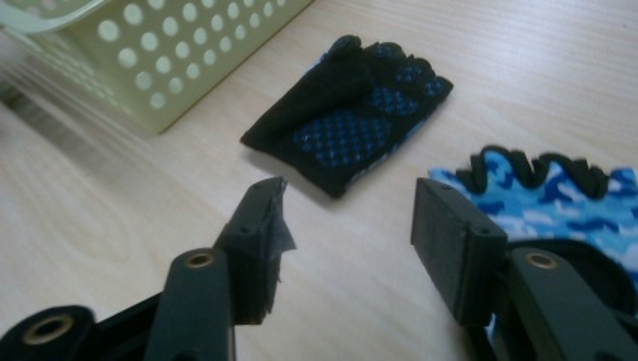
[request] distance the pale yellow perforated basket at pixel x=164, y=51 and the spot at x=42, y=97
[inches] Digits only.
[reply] 5.5
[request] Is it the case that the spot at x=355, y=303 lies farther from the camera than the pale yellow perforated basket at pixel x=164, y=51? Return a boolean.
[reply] false
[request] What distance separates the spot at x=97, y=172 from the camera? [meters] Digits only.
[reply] 0.202
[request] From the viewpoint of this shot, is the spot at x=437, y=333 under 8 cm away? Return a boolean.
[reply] false
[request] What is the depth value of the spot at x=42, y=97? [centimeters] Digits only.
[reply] 24.8
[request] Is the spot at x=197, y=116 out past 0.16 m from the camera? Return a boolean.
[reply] true
